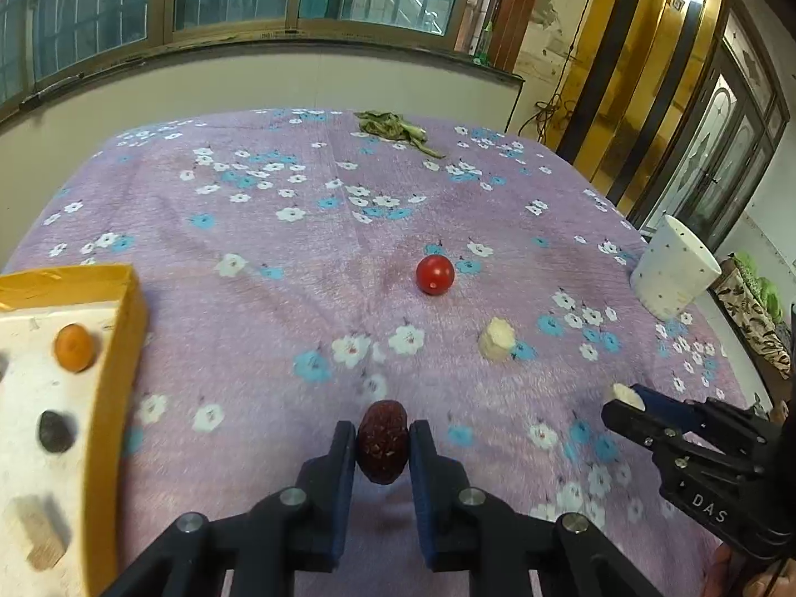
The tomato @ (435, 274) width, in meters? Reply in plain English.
Side to side, the width of the tomato @ (435, 274) is about 0.029 meters.

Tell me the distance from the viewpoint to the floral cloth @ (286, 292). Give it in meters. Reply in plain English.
The range from the camera to the floral cloth @ (286, 292) is 0.234 meters.

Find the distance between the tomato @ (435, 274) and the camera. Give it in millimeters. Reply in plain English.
Relative to the camera, the tomato @ (435, 274) sits at a depth of 242 millimeters.

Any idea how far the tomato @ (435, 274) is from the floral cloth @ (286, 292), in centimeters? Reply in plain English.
Straight-line distance, the tomato @ (435, 274) to the floral cloth @ (286, 292): 10.8 centimeters.

